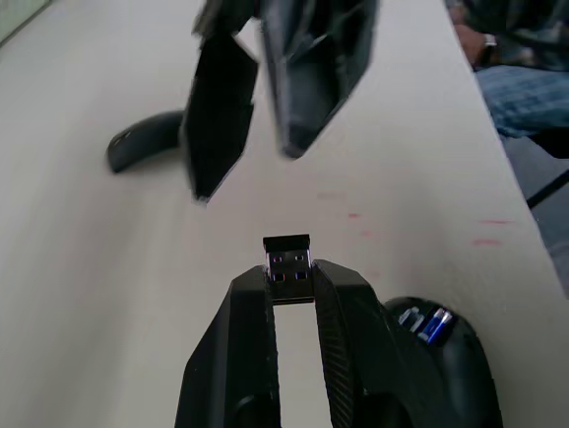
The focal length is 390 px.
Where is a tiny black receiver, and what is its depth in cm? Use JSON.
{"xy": [286, 254], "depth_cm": 10.3}
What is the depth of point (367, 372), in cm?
6.0
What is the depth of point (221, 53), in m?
0.162
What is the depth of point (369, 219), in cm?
30.1
